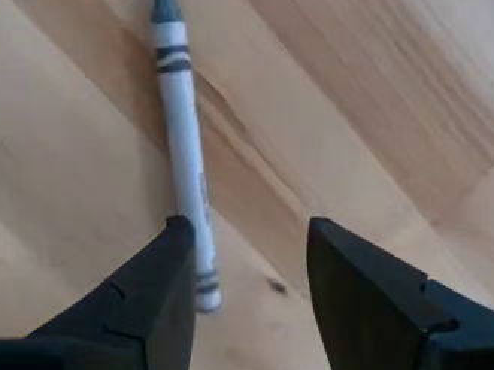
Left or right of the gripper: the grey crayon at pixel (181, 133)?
left
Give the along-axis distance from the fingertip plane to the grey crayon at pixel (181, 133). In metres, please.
0.023
